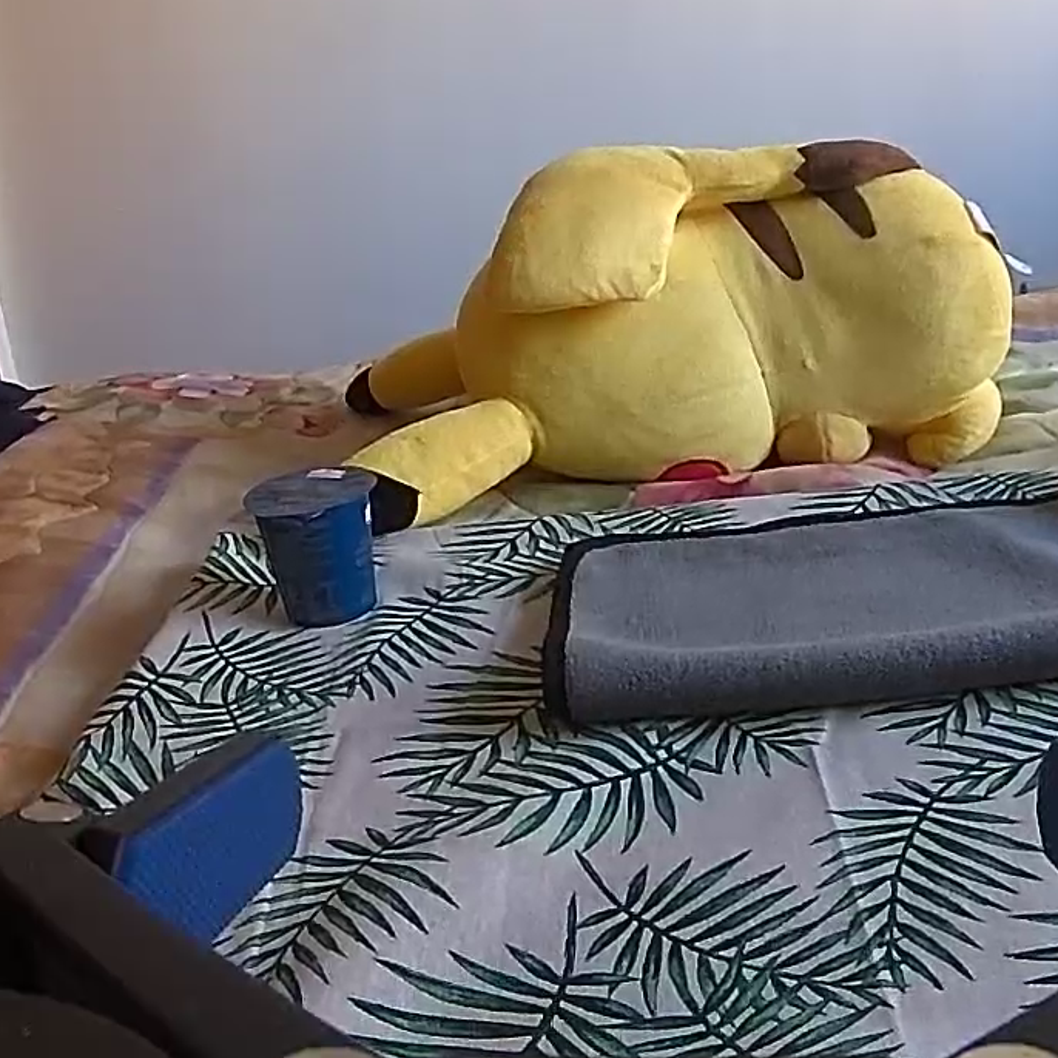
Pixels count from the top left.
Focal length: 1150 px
How much does the blue cup measure along its longest side? Use a full sentence.
The estimated length of the blue cup is 0.079 meters.
Which has the lower depth value, the yellow plush toy or the grey towel? Use a full sentence.
Between the yellow plush toy and the grey towel, the one more in the foreground is the grey towel.
